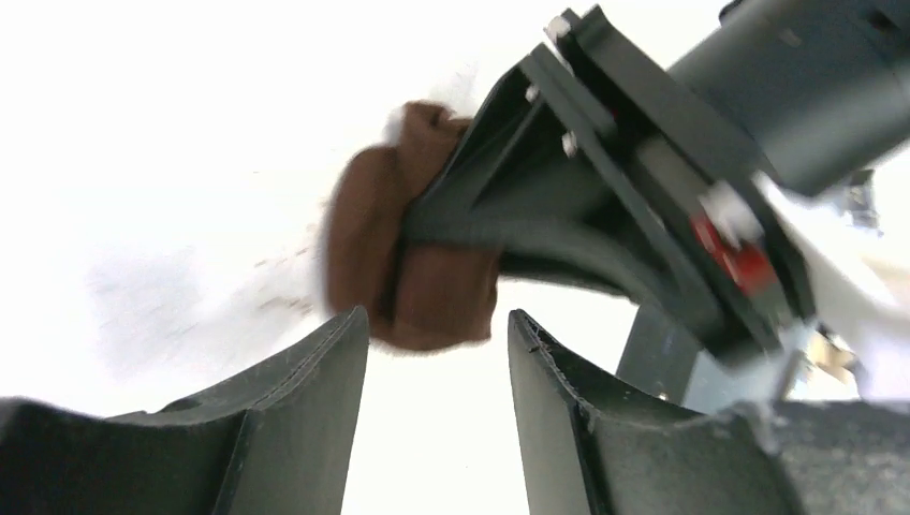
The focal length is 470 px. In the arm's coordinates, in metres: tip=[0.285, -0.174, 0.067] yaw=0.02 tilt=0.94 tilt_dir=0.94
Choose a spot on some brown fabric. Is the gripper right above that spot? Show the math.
Brown fabric: at (422, 284)
Where the gripper would land: (367, 289)
Offset right in the picture ≈ 0.015 m
Offset up in the picture ≈ 0.003 m
Picture right, in the arm's axes = (cos(yaw), sin(yaw)) = (cos(0.02), sin(0.02)) = (1.000, 0.020)
Picture up, in the arm's axes = (-sin(yaw), cos(yaw)) = (-0.020, 1.000)
Move = offset right * picture right + offset up * picture up = 0.015 * (1.000, 0.020) + 0.003 * (-0.020, 1.000) = (0.015, 0.003) m
New position = tip + move = (0.285, -0.174) + (0.015, 0.003) = (0.300, -0.171) m
Distance to move = sqrt(0.015^2 + 0.003^2) = 0.015 m
Lined up (within 0.02 m)? 0.015 < 0.02, so yes
